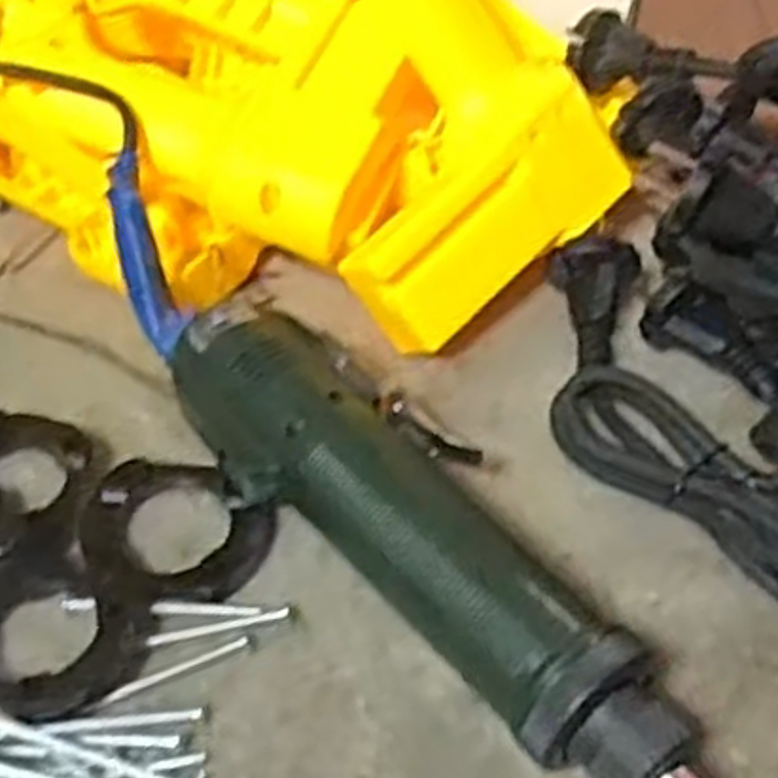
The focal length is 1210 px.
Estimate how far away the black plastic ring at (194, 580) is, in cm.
39.1
